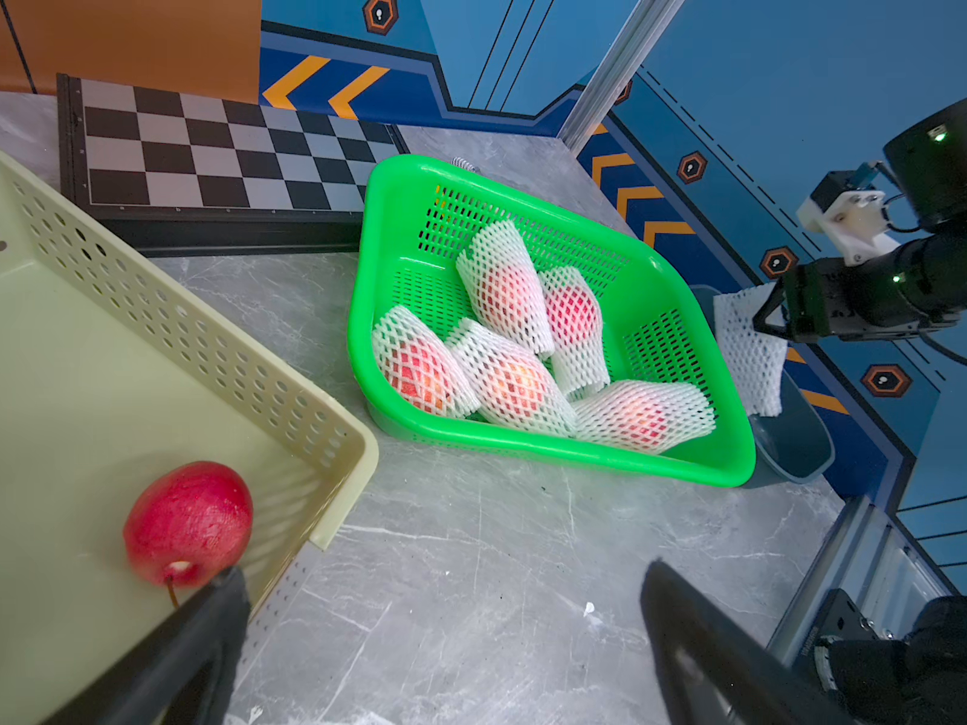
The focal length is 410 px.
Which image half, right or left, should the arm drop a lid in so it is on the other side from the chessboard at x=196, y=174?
right
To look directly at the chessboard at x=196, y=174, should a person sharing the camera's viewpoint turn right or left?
left
